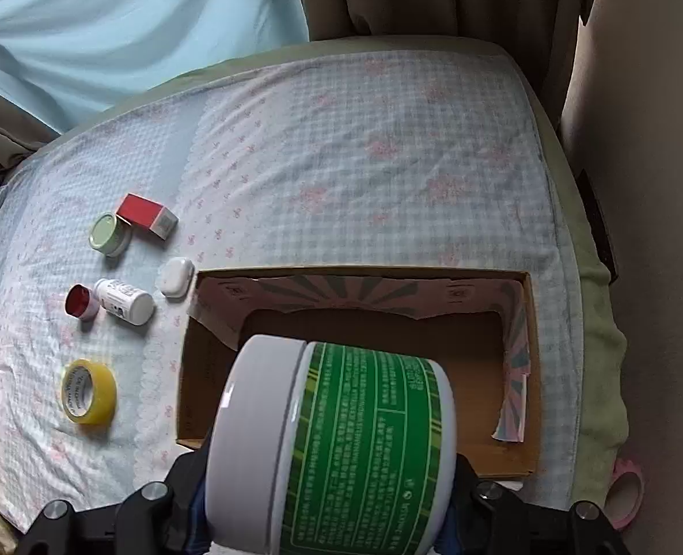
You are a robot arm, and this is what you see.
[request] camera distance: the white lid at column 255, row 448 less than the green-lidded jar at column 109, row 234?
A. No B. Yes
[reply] B
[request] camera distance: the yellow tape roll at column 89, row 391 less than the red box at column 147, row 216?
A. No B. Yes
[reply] B
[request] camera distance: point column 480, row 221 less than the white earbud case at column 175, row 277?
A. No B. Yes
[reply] B
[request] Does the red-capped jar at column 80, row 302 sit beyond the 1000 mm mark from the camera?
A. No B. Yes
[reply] A
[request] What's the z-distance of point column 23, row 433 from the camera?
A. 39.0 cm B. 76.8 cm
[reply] A
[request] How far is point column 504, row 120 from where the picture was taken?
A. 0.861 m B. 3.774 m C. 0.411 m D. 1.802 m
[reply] C
